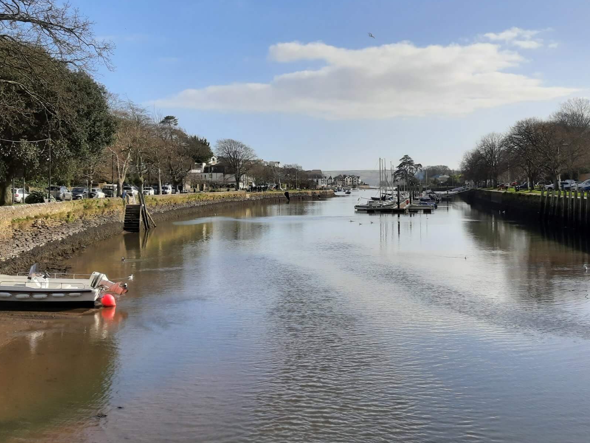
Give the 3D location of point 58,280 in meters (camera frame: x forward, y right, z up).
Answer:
(17.12, -6.63, -1.62)

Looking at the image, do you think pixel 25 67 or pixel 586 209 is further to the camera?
pixel 586 209

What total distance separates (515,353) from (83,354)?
9.22 meters

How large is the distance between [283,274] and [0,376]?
44.3 feet

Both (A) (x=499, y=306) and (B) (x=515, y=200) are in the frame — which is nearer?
(A) (x=499, y=306)

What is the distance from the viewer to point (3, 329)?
583 inches

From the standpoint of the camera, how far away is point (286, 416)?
9.35 m

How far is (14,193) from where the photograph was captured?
39.7 m

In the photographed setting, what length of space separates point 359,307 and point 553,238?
24.5 meters

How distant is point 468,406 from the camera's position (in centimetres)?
952

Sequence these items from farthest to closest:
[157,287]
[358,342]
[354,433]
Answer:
1. [157,287]
2. [358,342]
3. [354,433]

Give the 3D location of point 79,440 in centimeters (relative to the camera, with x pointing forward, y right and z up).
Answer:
(860, -299, -304)

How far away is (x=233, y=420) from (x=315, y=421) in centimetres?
125

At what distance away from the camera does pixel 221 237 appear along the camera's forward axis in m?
40.6

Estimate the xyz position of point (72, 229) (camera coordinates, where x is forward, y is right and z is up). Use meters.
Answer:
(35.14, -12.92, -0.38)

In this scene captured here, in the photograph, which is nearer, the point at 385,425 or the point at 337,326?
the point at 385,425

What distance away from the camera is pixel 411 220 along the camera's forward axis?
5628 centimetres

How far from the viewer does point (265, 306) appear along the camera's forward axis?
1777 centimetres

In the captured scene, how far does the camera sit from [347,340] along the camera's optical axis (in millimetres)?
13661

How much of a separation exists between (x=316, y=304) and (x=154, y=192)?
5966 centimetres

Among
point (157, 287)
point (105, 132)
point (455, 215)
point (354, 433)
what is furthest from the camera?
point (455, 215)

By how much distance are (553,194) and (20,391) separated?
5097 cm

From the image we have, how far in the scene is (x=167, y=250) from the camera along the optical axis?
1295 inches
